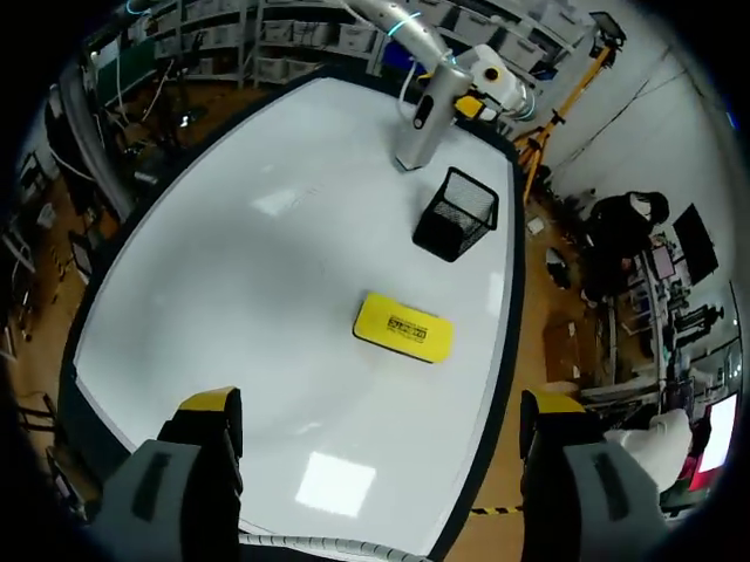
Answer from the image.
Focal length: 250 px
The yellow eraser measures 5 cm across.
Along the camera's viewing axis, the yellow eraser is 27 cm out.
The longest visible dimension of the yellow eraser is 11 cm.
